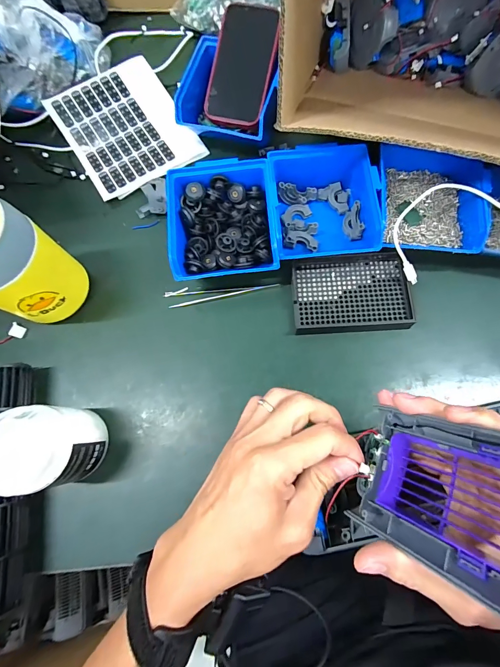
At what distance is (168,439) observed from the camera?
14.12 inches

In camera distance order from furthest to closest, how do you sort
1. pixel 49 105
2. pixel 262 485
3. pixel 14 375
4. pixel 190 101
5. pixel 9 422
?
1. pixel 49 105
2. pixel 190 101
3. pixel 14 375
4. pixel 9 422
5. pixel 262 485

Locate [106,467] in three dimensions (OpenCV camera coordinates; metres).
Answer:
(-0.153, 0.147, 0.369)

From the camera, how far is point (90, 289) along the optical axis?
42.7cm

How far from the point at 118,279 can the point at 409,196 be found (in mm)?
381

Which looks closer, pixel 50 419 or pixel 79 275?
pixel 50 419

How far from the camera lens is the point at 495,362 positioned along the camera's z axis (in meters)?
0.337

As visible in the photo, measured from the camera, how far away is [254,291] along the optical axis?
0.394 m

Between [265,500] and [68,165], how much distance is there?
518 millimetres

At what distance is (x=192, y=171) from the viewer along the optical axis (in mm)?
386

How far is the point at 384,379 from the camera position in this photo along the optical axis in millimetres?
356

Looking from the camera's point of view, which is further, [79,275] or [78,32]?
[78,32]

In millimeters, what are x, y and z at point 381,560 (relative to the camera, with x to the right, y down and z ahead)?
(80, 136, 184)

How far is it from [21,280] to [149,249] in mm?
144

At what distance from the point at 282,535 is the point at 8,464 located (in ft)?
0.831

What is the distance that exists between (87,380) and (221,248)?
0.221 metres

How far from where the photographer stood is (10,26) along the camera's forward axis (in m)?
0.404

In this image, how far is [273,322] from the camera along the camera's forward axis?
0.389 metres

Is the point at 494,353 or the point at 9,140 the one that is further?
the point at 9,140

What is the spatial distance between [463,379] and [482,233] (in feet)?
0.526

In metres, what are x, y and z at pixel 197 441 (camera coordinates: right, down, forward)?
(-0.053, 0.116, 0.352)

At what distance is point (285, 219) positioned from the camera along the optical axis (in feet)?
1.331

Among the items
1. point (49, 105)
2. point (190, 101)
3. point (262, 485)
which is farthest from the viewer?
point (49, 105)
